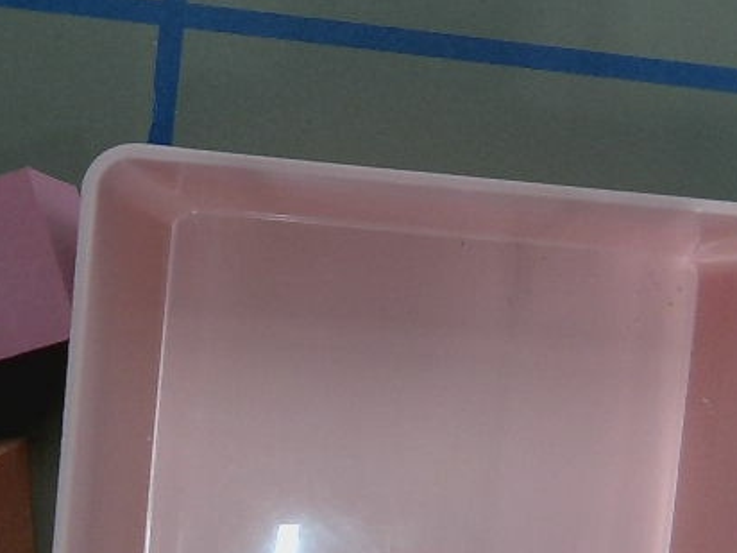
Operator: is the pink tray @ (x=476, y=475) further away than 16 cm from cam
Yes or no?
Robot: yes
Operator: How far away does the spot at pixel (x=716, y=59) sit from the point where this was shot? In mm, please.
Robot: approx. 360 mm
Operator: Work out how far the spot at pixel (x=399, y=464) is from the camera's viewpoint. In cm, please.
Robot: approx. 34.8 cm
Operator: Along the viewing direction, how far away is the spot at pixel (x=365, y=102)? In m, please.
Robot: approx. 0.348 m
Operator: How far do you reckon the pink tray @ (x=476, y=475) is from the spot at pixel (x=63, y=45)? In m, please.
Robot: approx. 0.248 m
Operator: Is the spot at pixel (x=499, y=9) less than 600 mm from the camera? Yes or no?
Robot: yes
